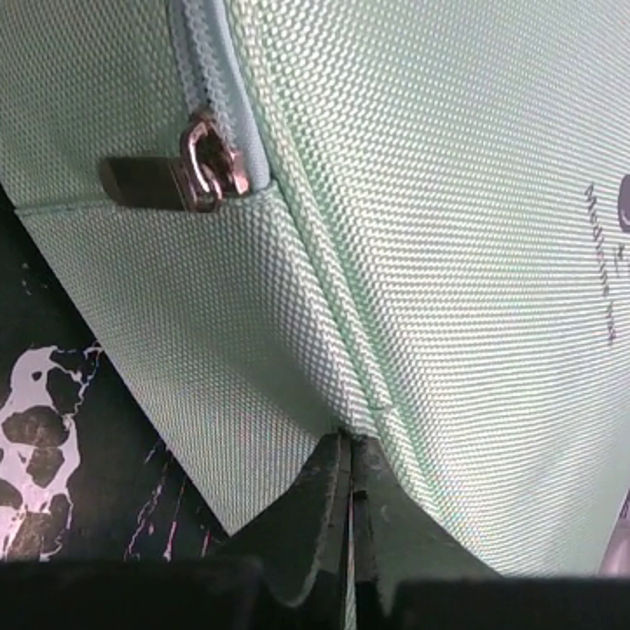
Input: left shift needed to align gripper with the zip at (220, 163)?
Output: Yes
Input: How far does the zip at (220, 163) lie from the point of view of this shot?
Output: 106 millimeters
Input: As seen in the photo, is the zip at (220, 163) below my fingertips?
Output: No
